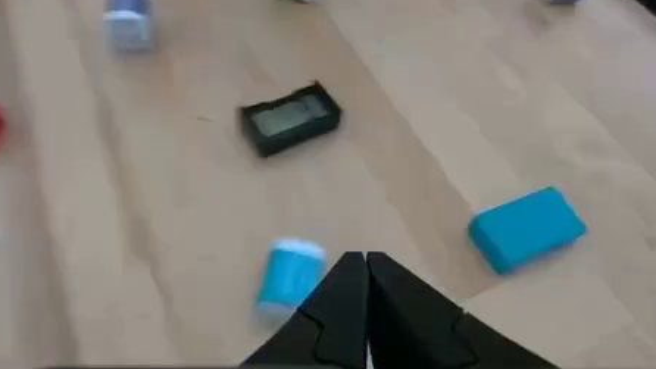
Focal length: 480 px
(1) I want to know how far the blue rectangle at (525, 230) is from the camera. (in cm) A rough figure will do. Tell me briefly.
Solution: 28 centimeters from the camera.
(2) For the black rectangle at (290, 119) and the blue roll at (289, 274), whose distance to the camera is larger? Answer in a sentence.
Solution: I think the black rectangle.
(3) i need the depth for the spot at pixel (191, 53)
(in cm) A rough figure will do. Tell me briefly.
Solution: Maybe 35 centimeters.
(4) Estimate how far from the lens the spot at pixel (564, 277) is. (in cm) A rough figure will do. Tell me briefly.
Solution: Roughly 29 centimeters.
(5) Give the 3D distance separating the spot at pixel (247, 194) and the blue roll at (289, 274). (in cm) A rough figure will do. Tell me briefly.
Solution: ~7 centimeters
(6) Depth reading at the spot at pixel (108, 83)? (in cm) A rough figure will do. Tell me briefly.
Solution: Around 33 centimeters.
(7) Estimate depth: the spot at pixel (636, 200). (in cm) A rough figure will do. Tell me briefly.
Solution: Somewhere near 33 centimeters.
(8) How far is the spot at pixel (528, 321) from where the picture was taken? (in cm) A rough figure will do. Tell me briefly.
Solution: 27 centimeters from the camera.
